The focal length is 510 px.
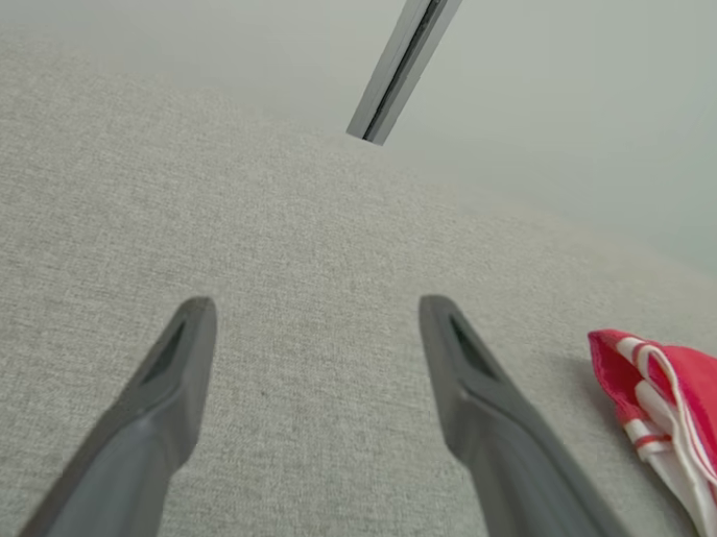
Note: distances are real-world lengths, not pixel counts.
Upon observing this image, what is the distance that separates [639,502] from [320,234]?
20.1 cm

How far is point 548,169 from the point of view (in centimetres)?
90.0

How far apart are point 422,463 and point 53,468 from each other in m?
0.127

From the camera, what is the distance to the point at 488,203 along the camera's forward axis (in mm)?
449

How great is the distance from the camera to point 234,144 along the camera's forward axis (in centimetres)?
32.6

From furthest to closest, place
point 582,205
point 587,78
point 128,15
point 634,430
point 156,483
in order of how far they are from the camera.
point 582,205 > point 587,78 > point 128,15 > point 634,430 > point 156,483

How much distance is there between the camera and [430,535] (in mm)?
179

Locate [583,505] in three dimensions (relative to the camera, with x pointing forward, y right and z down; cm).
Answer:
(6.3, 2.7, 2.9)

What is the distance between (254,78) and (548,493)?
76.0cm

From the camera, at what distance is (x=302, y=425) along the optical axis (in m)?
0.186

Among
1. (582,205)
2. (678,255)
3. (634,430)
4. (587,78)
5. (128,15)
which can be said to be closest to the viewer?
(634,430)

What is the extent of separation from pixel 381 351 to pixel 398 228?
11.3 cm

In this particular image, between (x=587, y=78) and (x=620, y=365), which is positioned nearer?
(x=620, y=365)

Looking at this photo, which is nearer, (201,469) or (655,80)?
(201,469)

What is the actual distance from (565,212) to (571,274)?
2.065ft

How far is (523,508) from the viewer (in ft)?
0.212

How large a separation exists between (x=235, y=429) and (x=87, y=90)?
0.806 ft

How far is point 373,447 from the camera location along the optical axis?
0.193 m

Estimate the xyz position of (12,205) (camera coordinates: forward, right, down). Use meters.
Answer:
(0.201, -0.143, -0.026)

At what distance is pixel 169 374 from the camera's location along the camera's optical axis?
81mm

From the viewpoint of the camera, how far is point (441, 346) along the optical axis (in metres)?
0.090

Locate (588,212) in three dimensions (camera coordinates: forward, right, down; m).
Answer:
(0.964, 0.423, -0.104)

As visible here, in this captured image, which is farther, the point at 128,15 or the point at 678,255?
the point at 678,255
